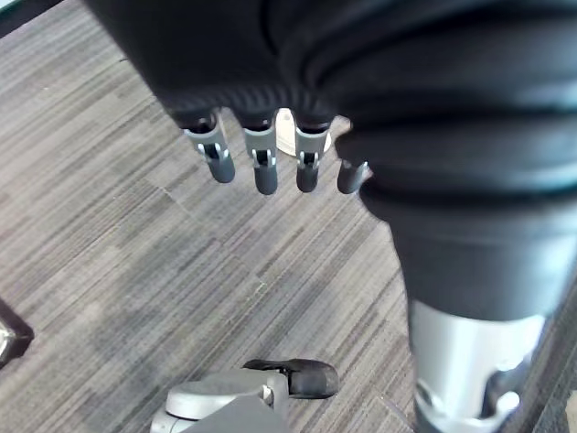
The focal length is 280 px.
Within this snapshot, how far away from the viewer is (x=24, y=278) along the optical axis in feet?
1.702

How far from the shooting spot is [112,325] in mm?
504

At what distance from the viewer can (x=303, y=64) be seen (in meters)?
0.061

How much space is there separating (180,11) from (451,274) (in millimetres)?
87

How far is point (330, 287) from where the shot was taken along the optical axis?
0.535m

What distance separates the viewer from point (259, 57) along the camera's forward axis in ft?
0.217

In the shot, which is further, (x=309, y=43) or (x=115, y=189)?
(x=115, y=189)

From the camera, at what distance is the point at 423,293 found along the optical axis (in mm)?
78

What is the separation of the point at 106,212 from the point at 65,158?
0.151m

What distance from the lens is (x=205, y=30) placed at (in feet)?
0.210

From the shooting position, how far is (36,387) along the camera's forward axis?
0.472m

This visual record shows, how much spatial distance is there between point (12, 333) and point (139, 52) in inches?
24.88

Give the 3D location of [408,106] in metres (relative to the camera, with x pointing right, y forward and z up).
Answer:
(0.021, 0.048, 0.019)

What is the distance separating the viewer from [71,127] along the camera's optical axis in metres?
0.607

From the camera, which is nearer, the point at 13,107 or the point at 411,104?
the point at 411,104

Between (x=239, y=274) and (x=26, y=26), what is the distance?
0.790 meters

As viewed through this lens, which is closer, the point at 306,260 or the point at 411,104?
the point at 411,104

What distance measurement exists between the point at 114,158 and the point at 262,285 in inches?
15.87

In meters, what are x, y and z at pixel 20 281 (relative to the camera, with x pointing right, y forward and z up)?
(-0.491, 0.517, -0.120)

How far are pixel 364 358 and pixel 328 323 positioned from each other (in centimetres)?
8.9

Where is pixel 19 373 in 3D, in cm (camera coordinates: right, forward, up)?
(-46.3, 47.6, -27.1)
